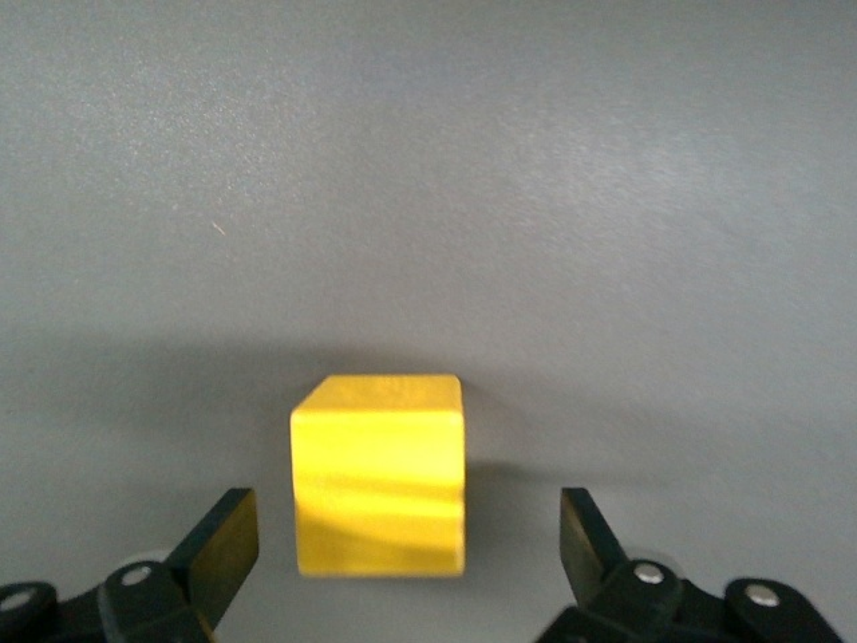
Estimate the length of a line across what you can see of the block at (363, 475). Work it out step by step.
True size ≈ 4.6 cm
Edge pixels: (292, 475), (463, 475)
Apparent size = 463 - 292 = 171 px
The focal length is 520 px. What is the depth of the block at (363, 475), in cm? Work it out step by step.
Distance from the camera = focal length * true size / apparent size = 520 * 4.6 / 171 = 14.0 cm
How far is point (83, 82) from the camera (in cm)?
18.5
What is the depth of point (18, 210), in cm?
18.9
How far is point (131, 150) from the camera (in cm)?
18.7
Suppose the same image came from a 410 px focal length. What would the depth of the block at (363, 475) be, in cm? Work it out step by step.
Distance from the camera = focal length * true size / apparent size = 410 * 4.6 / 171 = 11.0 cm
